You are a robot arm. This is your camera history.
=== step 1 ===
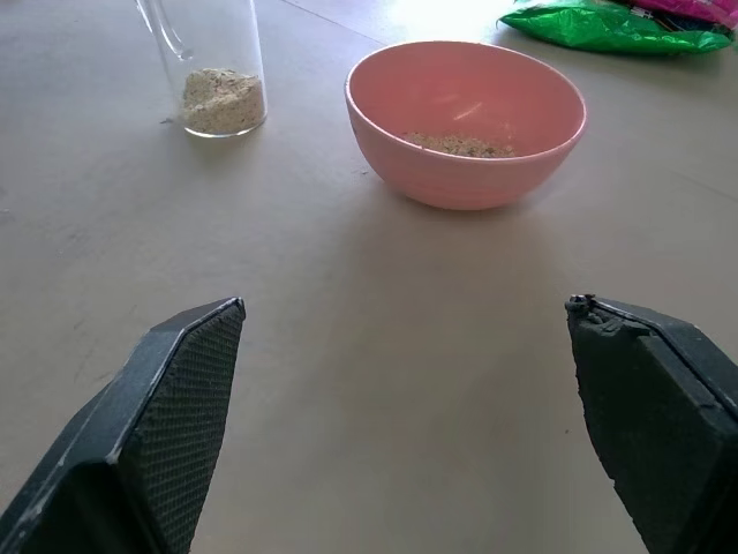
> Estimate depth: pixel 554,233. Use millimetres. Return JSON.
{"result_mm": 264}
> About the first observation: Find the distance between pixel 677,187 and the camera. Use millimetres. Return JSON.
{"result_mm": 296}
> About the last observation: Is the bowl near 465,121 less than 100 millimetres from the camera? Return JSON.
{"result": false}
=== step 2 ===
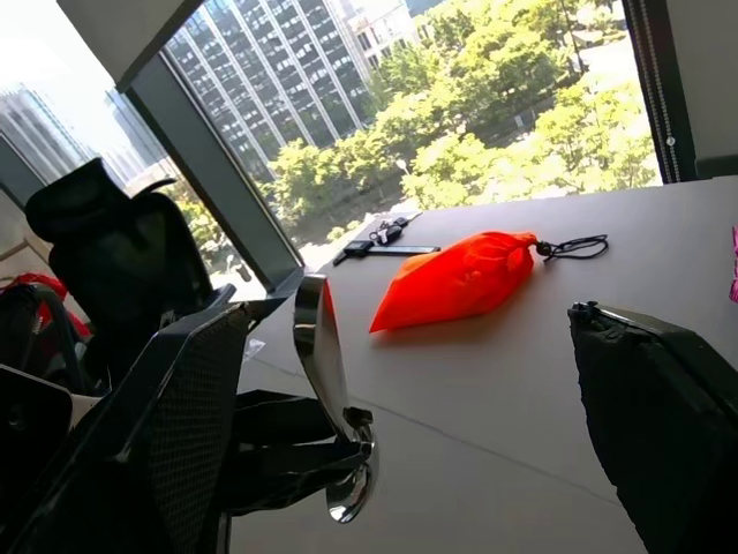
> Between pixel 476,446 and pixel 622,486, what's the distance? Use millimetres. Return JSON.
{"result_mm": 300}
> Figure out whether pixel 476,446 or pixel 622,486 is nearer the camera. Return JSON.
{"result": "pixel 622,486"}
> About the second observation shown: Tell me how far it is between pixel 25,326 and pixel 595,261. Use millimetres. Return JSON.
{"result_mm": 482}
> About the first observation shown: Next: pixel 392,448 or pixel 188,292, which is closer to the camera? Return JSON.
{"result": "pixel 392,448"}
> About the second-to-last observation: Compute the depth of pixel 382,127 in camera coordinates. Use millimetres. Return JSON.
{"result_mm": 298}
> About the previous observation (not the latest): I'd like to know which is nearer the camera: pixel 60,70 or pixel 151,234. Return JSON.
{"result": "pixel 151,234"}
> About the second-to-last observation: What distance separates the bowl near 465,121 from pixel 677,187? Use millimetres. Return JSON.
{"result_mm": 142}
